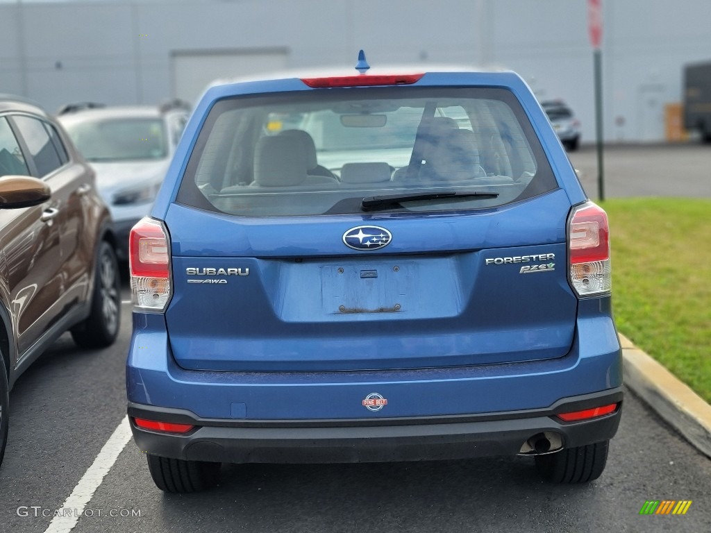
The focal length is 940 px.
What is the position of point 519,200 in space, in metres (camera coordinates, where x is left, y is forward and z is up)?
(-0.59, 3.39, 0.24)

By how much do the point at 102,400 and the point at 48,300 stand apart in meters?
0.65

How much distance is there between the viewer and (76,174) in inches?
251

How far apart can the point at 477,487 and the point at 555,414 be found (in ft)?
2.69

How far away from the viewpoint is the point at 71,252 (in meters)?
5.80

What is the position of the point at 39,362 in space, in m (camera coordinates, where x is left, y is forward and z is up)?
(2.15, 6.36, -0.65)

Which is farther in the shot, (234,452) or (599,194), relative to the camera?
(599,194)

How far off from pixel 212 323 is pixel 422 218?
835 mm

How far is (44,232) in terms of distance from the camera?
5.27 metres

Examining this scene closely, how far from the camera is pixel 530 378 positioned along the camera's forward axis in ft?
10.7

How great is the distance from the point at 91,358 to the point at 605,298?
4052 mm

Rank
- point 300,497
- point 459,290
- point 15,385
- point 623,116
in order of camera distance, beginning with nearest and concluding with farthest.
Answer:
point 459,290 < point 300,497 < point 15,385 < point 623,116

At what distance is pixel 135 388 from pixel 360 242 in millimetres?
982

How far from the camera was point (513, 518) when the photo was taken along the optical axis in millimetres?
3678

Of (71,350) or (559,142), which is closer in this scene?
(559,142)

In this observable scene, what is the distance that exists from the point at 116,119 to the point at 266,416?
8811 millimetres

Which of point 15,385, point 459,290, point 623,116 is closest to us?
point 459,290

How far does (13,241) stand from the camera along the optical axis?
4691 millimetres

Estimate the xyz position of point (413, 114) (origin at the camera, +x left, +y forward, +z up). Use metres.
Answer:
(-0.23, 3.66, 0.59)

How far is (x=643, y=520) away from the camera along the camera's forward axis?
3688mm

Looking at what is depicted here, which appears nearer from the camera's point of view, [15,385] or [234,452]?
[234,452]

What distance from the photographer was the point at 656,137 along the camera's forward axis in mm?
39906

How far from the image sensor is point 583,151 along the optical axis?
33.6m
